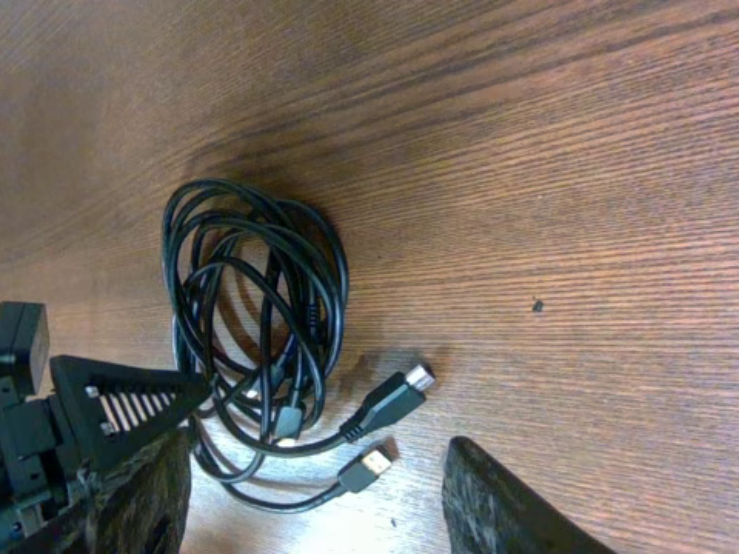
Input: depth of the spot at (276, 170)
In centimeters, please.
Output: 27.6
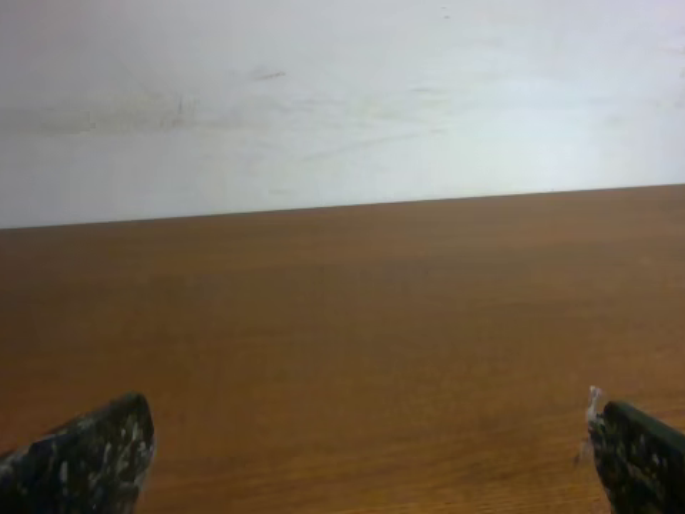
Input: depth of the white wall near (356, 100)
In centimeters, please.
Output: 57.7
